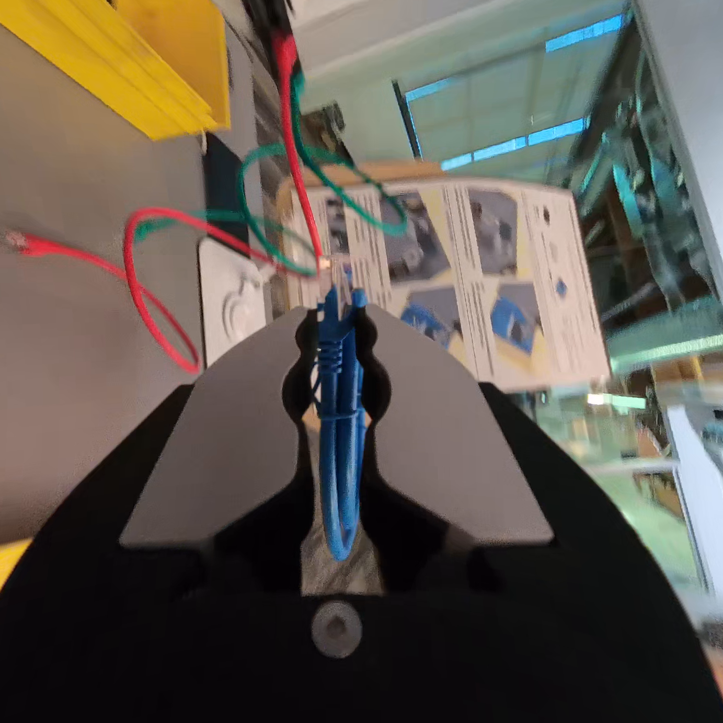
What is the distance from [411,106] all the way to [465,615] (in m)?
5.10

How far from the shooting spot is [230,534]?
0.07 m

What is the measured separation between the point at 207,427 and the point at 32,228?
0.37 metres

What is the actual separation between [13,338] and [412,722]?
386mm

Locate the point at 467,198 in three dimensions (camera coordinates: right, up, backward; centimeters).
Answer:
(13.7, 21.5, -54.7)

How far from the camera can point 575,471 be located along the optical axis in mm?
78

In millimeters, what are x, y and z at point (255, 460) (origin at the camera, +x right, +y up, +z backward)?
(-20, -18, -77)

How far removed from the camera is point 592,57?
13.104 ft

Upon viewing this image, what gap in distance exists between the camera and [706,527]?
3485 mm

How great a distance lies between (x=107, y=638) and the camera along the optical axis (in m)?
0.05

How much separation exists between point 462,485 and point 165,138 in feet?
1.98

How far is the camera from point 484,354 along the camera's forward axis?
523 mm

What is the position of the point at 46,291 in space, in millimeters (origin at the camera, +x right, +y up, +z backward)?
(-268, 60, -341)

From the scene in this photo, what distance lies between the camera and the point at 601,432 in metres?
4.90

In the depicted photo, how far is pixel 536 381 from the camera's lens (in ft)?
1.77

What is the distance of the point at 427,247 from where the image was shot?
20.87 inches
